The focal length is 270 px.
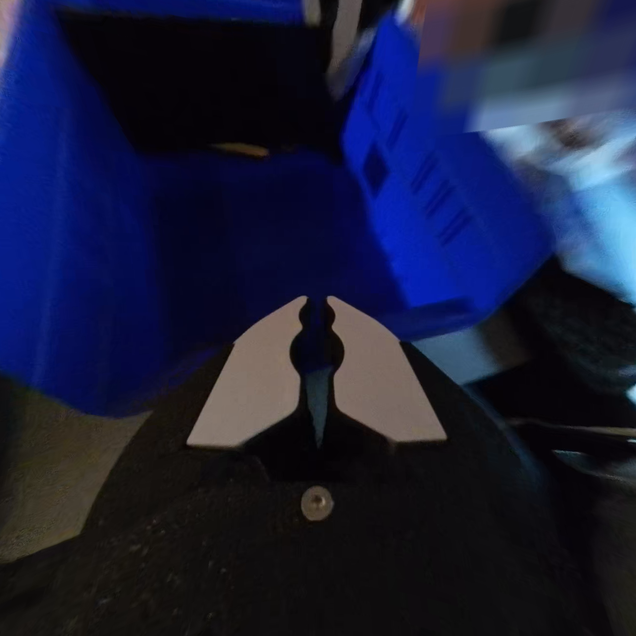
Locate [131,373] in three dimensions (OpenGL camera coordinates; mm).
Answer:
(-89, -27, -128)

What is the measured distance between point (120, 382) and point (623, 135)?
63.1cm

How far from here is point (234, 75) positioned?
18.7cm

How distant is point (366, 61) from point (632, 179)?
0.368m

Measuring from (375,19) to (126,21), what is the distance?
5.66 inches

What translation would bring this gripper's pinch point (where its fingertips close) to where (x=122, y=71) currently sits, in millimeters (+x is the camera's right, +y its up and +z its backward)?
(-120, 142, -19)

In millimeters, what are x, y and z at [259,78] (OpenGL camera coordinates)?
(-43, 174, -194)

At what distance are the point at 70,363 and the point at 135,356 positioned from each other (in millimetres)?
41

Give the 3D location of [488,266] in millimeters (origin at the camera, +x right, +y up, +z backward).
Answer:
(95, 29, -149)

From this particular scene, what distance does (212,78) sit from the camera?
0.604 ft

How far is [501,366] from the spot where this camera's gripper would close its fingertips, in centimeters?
16.1

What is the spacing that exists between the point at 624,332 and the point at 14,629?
0.407m

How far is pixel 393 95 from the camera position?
0.641 ft

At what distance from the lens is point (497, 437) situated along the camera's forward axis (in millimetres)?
64

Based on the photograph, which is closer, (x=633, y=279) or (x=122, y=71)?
(x=122, y=71)

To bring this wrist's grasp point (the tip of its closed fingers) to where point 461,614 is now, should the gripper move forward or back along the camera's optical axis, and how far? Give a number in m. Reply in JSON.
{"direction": "back", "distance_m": 0.106}

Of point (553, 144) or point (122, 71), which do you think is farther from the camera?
point (553, 144)

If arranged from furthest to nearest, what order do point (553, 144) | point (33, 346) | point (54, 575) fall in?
point (553, 144) → point (54, 575) → point (33, 346)

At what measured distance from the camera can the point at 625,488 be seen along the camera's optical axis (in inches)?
8.34

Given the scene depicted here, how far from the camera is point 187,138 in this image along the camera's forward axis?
0.215 metres

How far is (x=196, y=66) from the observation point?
0.174 m

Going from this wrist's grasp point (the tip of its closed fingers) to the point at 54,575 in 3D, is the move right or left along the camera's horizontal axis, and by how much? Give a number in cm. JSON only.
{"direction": "left", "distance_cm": 12.3}

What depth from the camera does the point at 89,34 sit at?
0.145 metres

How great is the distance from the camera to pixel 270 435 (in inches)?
2.61

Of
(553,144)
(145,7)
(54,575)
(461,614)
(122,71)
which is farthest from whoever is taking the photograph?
(553,144)

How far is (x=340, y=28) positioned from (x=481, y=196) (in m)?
0.146

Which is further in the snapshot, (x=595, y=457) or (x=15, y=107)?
(x=595, y=457)
